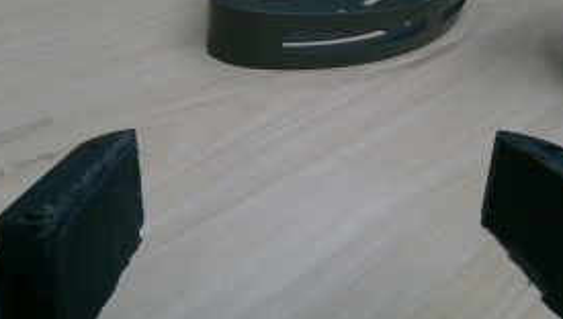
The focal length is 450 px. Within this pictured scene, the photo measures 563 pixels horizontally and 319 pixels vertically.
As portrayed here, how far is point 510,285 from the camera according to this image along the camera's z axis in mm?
194

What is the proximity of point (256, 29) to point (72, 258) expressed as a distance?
0.740 feet

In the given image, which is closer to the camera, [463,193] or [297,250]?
[297,250]

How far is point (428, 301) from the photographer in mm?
185

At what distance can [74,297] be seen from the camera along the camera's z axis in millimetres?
72

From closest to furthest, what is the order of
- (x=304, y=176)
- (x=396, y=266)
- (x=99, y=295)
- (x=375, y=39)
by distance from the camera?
1. (x=99, y=295)
2. (x=396, y=266)
3. (x=304, y=176)
4. (x=375, y=39)

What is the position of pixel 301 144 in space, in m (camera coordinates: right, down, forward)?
(0.011, -0.009, 0.244)

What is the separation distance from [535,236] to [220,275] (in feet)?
0.415

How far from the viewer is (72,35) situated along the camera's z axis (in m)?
0.296

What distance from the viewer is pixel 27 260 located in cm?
6.6

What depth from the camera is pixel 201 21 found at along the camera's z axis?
0.327 metres

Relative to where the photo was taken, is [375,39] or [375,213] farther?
[375,39]

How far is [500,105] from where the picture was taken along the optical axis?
29.1 cm

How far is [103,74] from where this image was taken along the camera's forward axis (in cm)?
26.8

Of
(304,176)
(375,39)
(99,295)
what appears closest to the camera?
(99,295)

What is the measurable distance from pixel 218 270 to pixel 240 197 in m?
0.040

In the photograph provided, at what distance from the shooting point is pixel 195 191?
0.212 m

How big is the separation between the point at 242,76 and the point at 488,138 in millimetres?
154

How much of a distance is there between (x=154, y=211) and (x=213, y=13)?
5.56 inches

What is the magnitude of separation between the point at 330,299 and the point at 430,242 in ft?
0.189

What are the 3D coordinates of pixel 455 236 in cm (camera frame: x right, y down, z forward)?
(8.1, 3.5, 21.0)

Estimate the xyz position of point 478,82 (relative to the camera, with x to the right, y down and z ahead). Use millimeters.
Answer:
(137, -54, 307)
